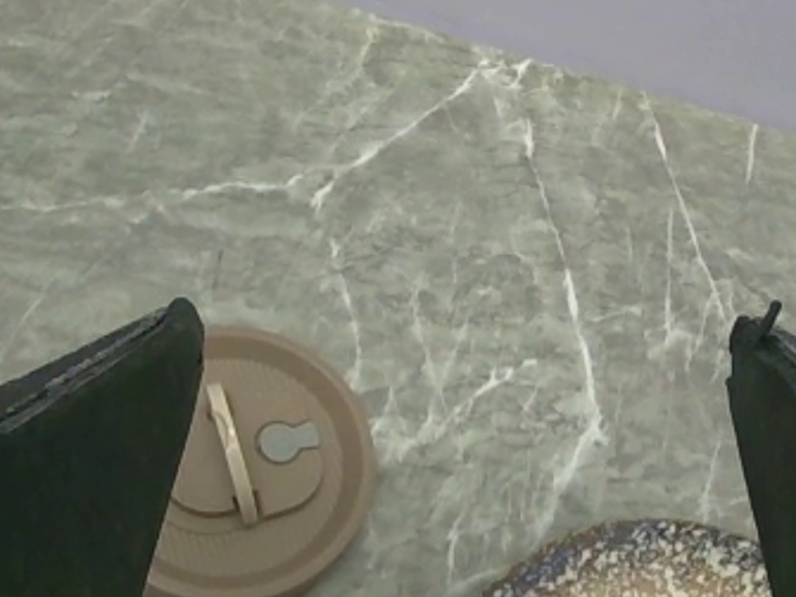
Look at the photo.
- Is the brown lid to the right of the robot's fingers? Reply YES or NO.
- NO
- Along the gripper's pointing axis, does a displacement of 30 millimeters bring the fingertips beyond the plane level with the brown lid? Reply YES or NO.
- NO
